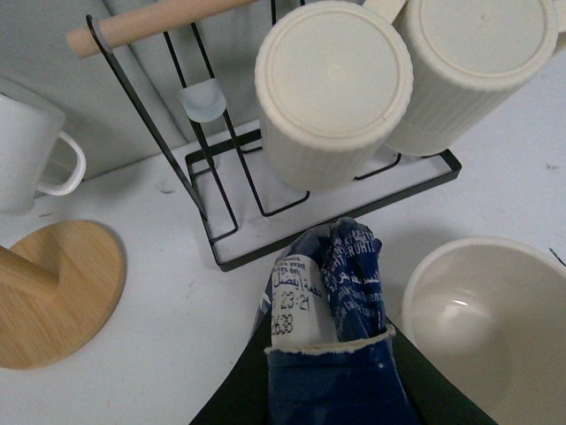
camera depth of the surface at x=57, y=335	268 mm.
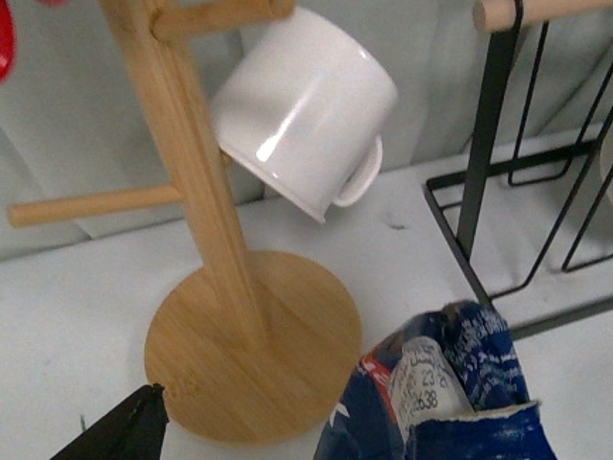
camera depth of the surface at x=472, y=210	321 mm.
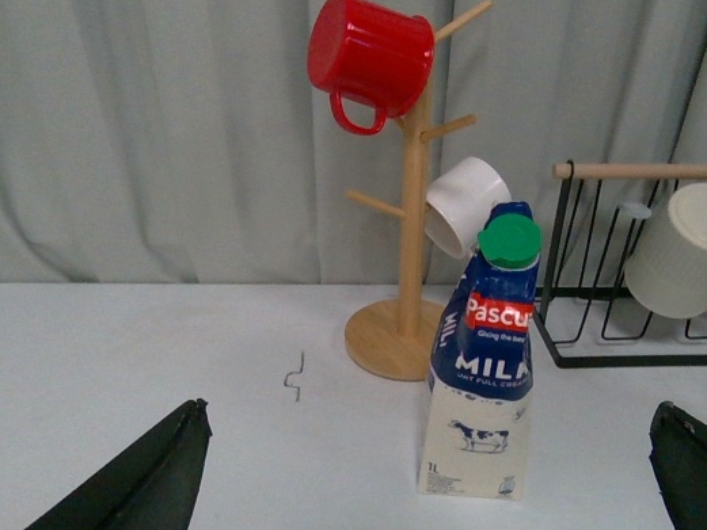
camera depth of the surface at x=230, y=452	424 mm.
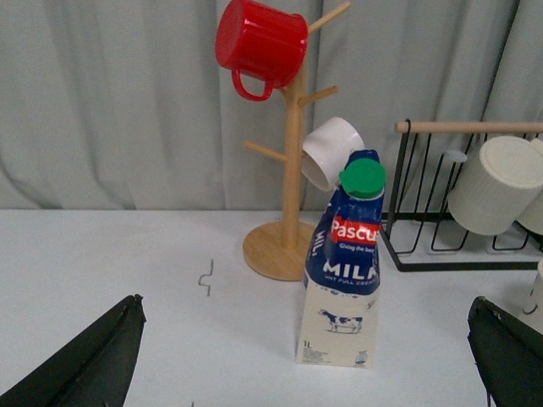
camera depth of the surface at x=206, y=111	538 mm.
